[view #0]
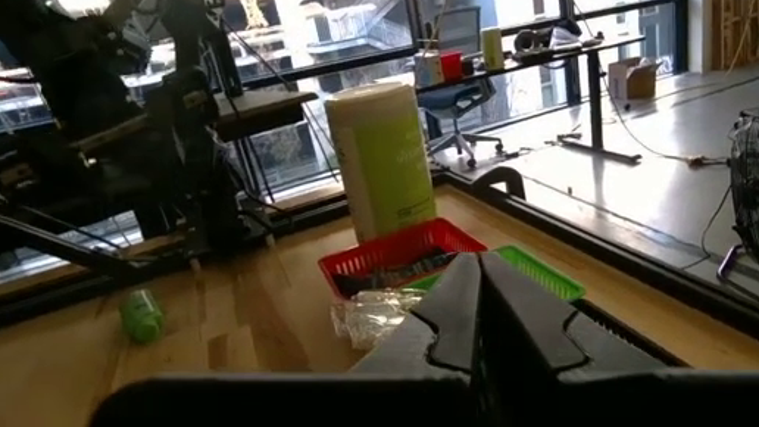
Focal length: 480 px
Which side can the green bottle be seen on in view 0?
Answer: left
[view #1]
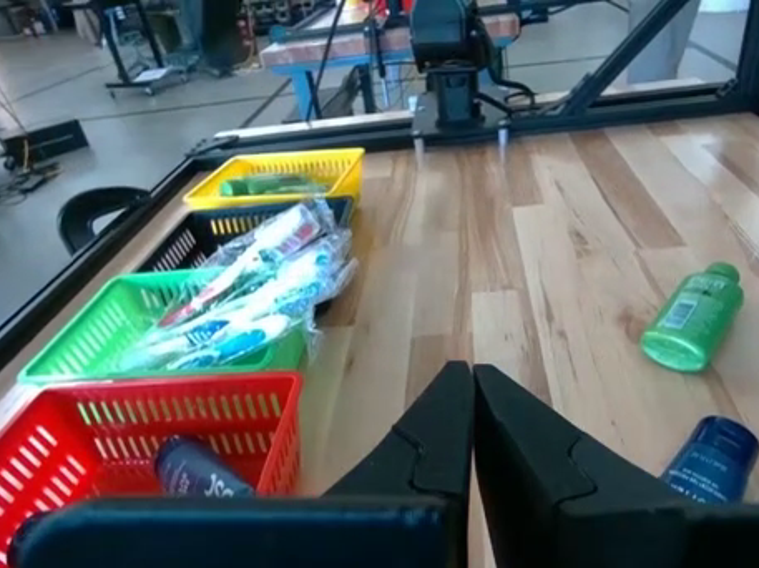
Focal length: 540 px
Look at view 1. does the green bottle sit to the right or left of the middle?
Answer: right
